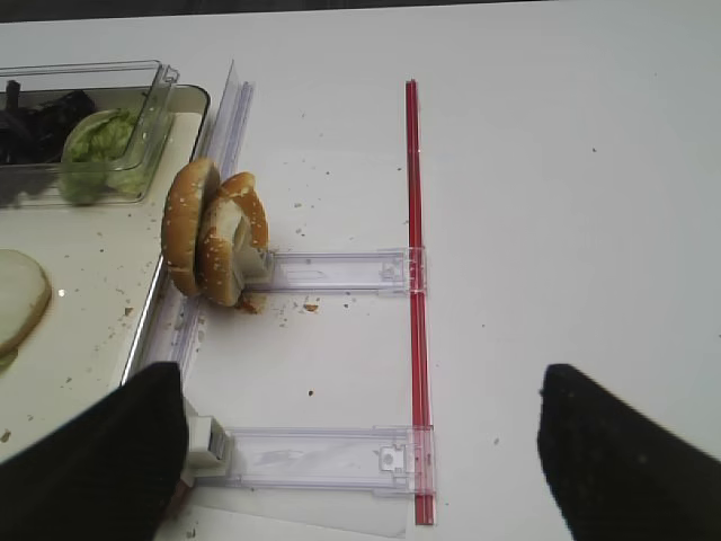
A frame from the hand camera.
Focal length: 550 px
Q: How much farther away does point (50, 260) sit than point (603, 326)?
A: 59 mm farther.
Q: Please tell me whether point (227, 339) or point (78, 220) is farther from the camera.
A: Point (78, 220) is the farther one.
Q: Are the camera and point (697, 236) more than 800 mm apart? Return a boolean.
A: False
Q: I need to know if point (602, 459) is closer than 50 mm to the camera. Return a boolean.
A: False
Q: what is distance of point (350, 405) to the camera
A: It's about 350 mm away.
